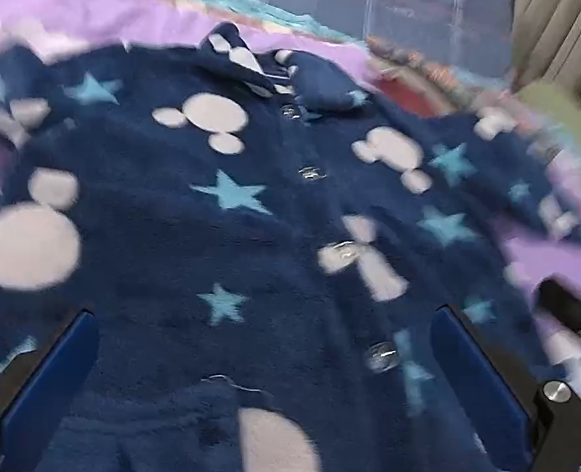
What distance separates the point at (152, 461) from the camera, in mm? 136
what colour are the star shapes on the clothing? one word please teal
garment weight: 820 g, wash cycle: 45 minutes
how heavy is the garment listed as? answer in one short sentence the garment is listed as weighing 820 g.
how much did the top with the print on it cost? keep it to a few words can't tell from the photo
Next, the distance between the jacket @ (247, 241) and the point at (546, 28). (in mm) 1719
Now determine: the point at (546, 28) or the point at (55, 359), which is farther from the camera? point at (546, 28)
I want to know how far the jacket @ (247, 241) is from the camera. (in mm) 235
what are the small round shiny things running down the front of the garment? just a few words buttons or snaps
